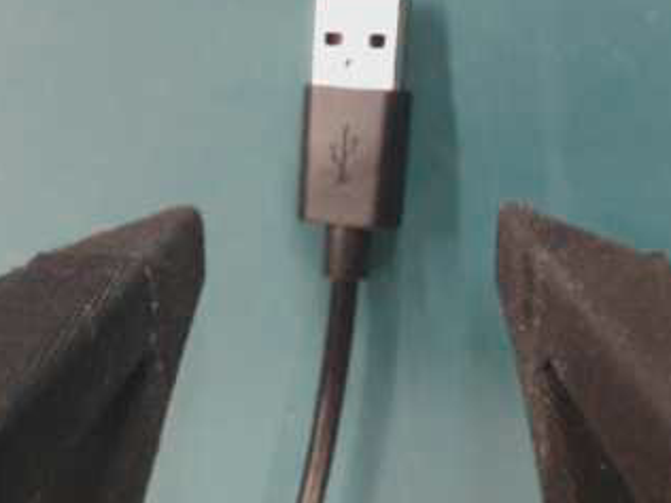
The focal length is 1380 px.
From this vantage point, how far off is point (408, 240)? (in cm)
The camera is 16.9 cm from point (408, 240).
Point (257, 92) — depth? (in cm)
I'd estimate 16.8 cm.
how far away is point (257, 92) from point (383, 96)
(in cm)
1.8 cm
How much distance separates the camera from point (502, 153)? (in cm)
It's about 16.6 cm away.
What's the depth of point (408, 147) in this frame? (in cm)
It's 16.7 cm away.
